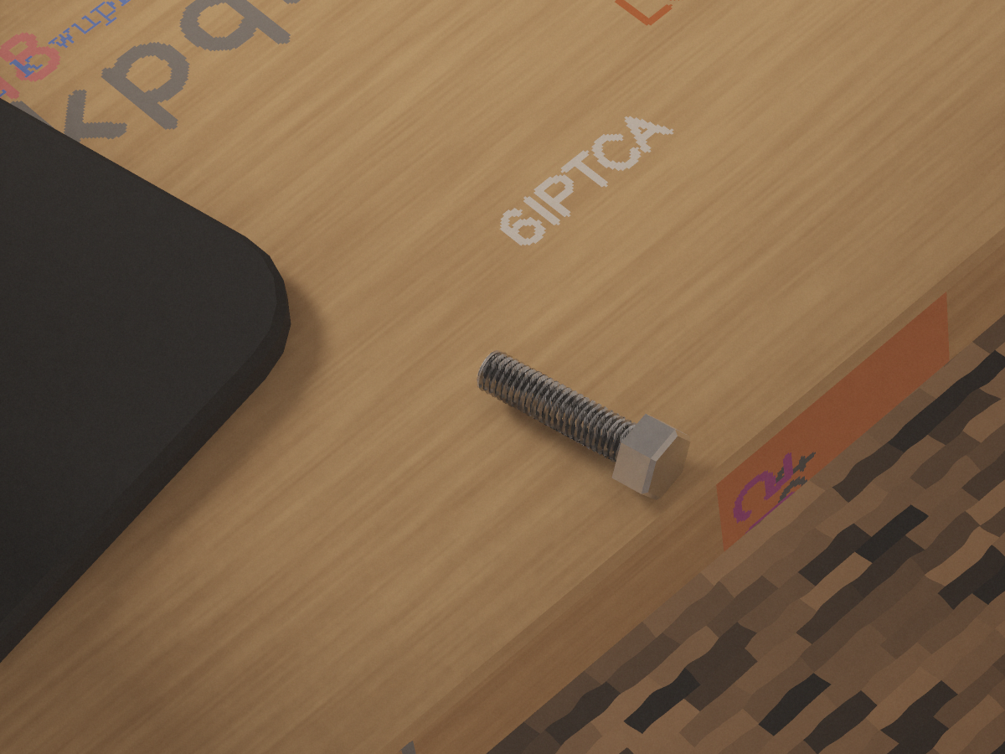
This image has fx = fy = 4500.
How far back from the lens is the bolt located at (x=590, y=424)? No need to be exact.
That's 970 mm.

i need the depth for the spot at (x=811, y=240)
No need to be exact.
1008 mm, roughly.

At what distance from the camera does the spot at (x=729, y=642) appear? No need to be exact.
It's about 2039 mm away.

Based on this photo, what's the distance between the bolt located at (x=590, y=424) and the spot at (x=550, y=269)? No need to be exact.
Best guess: 54 mm.

